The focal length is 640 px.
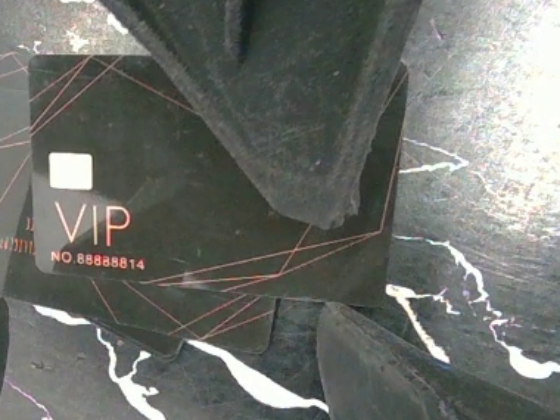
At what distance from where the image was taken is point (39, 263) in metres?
0.160

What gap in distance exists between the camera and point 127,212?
157 millimetres

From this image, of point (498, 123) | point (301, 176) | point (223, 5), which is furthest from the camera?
point (498, 123)

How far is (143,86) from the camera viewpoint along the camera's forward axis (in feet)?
0.512

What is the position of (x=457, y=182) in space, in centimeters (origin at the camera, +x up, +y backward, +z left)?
(0.6, -15.1, -3.9)

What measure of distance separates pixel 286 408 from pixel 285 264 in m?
0.036

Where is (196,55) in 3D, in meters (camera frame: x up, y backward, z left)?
(0.024, -0.101, 0.013)

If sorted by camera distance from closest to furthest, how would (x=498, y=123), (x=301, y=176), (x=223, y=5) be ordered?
(x=223, y=5) → (x=301, y=176) → (x=498, y=123)

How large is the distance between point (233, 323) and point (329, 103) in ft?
0.245

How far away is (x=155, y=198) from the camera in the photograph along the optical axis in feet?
0.514

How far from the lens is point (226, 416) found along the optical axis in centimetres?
15.9

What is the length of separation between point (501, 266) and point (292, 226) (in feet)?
0.154

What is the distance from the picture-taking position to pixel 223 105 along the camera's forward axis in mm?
107

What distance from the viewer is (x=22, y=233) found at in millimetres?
160

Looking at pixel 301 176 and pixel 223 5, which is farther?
pixel 301 176

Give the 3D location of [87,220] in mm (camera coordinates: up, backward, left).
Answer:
(-3, -158, 49)

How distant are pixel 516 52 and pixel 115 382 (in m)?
0.123

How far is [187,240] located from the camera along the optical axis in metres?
0.157

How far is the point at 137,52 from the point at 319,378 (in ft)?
0.300

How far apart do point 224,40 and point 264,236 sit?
66mm

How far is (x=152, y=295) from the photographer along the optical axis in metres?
0.158

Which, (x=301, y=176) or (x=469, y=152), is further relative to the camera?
(x=469, y=152)
